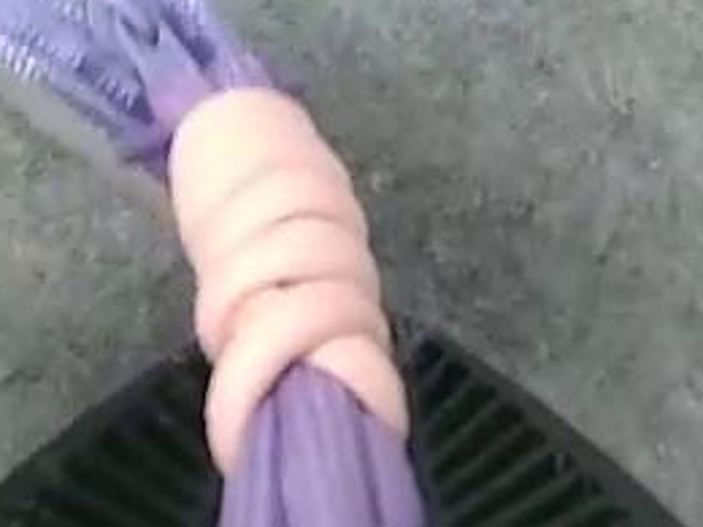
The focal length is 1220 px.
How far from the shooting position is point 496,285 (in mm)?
350

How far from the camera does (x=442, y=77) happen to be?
37.2 cm

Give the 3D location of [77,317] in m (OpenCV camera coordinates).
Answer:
(-0.075, 0.014, 0.342)

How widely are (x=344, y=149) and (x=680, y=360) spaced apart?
0.114 meters

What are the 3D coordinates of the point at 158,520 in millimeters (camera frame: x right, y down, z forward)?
(-15, 19, 98)

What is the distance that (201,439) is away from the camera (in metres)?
0.108

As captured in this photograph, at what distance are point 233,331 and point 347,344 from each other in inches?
0.43

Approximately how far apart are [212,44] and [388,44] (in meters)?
0.253

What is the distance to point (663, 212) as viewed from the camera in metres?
0.360

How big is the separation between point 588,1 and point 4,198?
7.44 inches

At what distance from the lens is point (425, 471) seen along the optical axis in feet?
0.341

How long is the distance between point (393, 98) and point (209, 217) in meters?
0.258

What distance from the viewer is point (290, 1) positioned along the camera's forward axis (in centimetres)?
37.8

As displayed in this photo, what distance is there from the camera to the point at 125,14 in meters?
0.130

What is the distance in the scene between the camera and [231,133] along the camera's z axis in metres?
0.118

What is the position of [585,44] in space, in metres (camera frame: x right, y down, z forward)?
(0.074, -0.069, 0.378)

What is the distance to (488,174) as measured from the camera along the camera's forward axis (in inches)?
14.25
